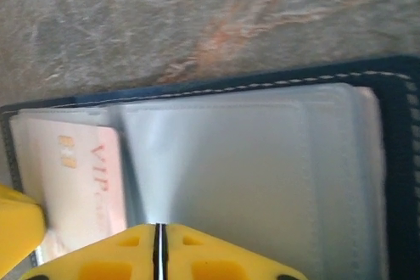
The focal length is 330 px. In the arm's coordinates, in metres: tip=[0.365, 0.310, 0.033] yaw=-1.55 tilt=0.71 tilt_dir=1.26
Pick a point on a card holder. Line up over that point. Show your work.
Card holder: pixel (405, 150)
Spot straight below the gripper: (179, 226)
Error right in the picture ≈ 0.051 m
Error up in the picture ≈ 0.034 m
Picture right, in the arm's axes = (cos(yaw), sin(yaw)) = (cos(-1.55), sin(-1.55)) = (0.021, -1.000)
Picture up, in the arm's axes = (-sin(yaw), cos(yaw)) = (1.000, 0.021)
Move = error right · picture right + error up · picture up = 0.051 · (0.021, -1.000) + 0.034 · (1.000, 0.021) = (0.035, -0.050) m
New position = tip + move = (0.365, 0.310) + (0.035, -0.050) = (0.400, 0.260) m
Length of the move = √(0.035² + (-0.050)²) = 0.061 m
Lined up already (within 0.02 m)? 0.061 ≥ 0.02, so no
